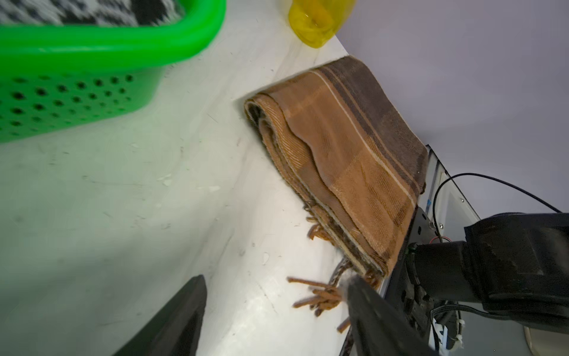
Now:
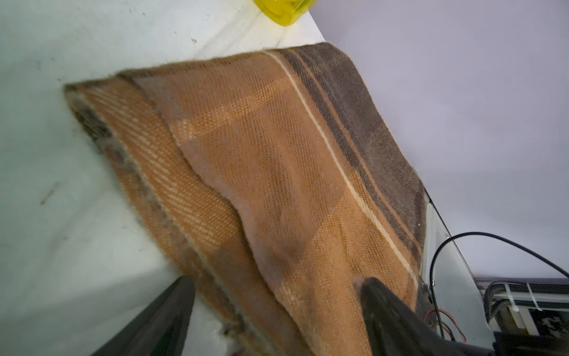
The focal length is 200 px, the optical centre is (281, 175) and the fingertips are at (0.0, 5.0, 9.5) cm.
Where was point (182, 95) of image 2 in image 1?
[285, 99]
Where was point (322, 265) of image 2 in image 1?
[351, 183]
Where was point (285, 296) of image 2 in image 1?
[333, 189]
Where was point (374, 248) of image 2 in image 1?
[383, 180]
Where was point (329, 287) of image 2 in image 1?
[355, 192]
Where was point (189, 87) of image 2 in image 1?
[286, 95]
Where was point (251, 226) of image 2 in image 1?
[316, 158]
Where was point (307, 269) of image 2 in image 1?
[343, 182]
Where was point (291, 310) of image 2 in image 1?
[336, 194]
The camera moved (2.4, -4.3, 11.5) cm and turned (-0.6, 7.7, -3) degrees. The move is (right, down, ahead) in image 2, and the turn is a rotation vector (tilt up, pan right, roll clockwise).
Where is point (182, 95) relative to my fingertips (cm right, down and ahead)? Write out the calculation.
In image 1: (285, 99)
Lens distortion: small
Corrected for the turn = (285, 99) rotated by (0.6, -7.7, 3) degrees = (262, 96)
Parallax in x = 262 - 182 = 80 px
Pixels from centre = 262 - 281 = -19 px
Depth = (focal length * move right - pixels from centre * move ahead) / parallax = (200 * 2.4 - (-19) * 11.5) / 80 = (480 - (-218.5)) / 80 = 698.5 / 80 = 8.7 cm
Right of the camera: about -4.3 cm
Down from the camera: about -3.3 cm
Offset = (right, down, depth) - fingertips = (-4.3, -3.3, 8.7) - (0.0, 5.0, 9.5) = (-4.3, -8.3, -0.8) cm
Is that point where the fingertips would close? no
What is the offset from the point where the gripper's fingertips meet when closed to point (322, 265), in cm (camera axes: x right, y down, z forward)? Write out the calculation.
In image 1: (351, 183)
Lens distortion: small
Corrected for the turn = (351, 183) rotated by (0.6, -7.7, 3) degrees = (322, 183)
Parallax in y = 183 - 265 = -82 px
Pixels from centre = 183 - 175 = 8 px
Depth = (focal length * move down - pixels from centre * move ahead) / parallax = (200 * (-4.3) - 8 * 11.5) / (-82) = (-860 - 92) / (-82) = -952 / (-82) = 11.6 cm
Right of the camera: about 2.4 cm
Down from the camera: about 4.9 cm
Offset = (right, down, depth) - fingertips = (2.4, 4.9, 11.6) - (0.0, 5.0, 9.5) = (2.4, -0.1, 2.1) cm
Is that point where the fingertips would close? no
